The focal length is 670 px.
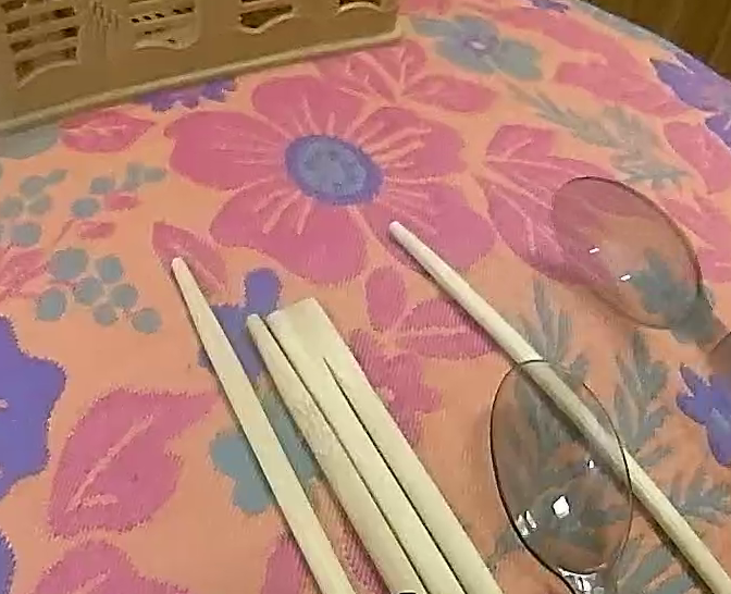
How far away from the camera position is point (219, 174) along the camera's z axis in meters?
0.208

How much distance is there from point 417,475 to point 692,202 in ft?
0.579

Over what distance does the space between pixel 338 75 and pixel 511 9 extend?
145mm

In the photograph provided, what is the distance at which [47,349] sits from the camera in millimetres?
155

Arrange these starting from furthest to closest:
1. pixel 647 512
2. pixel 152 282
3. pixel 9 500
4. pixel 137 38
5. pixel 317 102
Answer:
pixel 317 102 → pixel 137 38 → pixel 152 282 → pixel 647 512 → pixel 9 500

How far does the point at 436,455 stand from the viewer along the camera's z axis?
15.0 cm

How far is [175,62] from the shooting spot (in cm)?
23.8

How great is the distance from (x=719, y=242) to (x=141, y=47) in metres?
0.224

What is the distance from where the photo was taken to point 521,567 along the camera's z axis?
134mm

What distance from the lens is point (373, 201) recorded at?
0.683 ft

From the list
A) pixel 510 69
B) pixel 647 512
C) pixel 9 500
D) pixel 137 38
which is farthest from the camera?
pixel 510 69

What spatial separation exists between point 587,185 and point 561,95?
0.222 feet

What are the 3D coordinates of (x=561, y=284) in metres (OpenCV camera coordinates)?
(0.059, -0.006, 0.196)

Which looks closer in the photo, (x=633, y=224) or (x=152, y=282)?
(x=152, y=282)

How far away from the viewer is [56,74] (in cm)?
21.5

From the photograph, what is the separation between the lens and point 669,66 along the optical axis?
0.340m

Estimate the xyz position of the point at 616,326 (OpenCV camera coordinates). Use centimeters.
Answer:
(7.4, 0.6, 18.9)

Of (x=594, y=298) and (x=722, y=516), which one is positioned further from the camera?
(x=594, y=298)

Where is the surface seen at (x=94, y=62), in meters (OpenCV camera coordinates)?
(-0.094, -0.090, 0.220)

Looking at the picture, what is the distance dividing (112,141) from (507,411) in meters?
0.157

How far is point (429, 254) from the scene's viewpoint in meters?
0.190

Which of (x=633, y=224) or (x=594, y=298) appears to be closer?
(x=594, y=298)

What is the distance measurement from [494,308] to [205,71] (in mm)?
147
